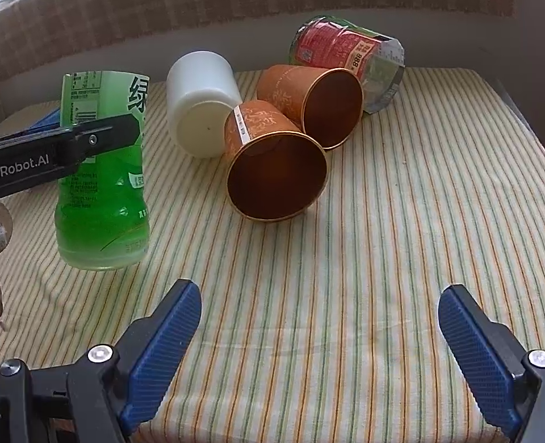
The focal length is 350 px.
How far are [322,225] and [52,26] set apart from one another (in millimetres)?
544

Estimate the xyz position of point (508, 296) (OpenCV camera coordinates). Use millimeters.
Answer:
(151, 53, 187)

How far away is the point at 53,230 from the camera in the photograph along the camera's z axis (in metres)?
0.289

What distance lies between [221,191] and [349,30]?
0.195 m

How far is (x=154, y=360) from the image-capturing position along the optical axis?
0.081 meters

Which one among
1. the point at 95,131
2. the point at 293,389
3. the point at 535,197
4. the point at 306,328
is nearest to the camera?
the point at 95,131

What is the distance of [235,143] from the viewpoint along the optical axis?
231 millimetres

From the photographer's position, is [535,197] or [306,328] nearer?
[306,328]

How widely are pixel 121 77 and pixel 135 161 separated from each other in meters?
0.050

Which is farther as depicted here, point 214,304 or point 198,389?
point 214,304

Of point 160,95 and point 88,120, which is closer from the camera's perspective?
point 88,120

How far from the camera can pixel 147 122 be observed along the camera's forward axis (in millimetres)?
383

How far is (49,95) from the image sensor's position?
0.531 m

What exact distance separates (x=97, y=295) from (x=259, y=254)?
0.128 meters

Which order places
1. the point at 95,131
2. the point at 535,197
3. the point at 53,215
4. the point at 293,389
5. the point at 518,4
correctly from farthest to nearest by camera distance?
the point at 518,4 > the point at 53,215 > the point at 535,197 > the point at 293,389 > the point at 95,131

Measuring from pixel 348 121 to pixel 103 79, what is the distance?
216mm

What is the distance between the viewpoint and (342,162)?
292 mm

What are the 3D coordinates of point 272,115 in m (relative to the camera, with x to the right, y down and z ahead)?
(-0.001, -0.078, 0.250)

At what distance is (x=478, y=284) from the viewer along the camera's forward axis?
0.198 metres

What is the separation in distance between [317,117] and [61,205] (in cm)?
23.0

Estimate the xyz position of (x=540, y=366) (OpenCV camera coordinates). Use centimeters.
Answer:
(6.1, 3.7, 5.9)

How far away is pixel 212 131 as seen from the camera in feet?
0.964

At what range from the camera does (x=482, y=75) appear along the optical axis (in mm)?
364
